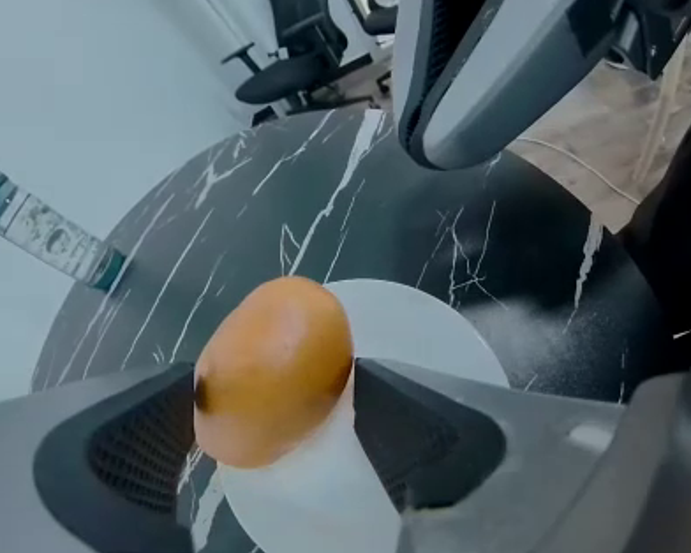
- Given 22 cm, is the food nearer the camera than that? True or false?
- True
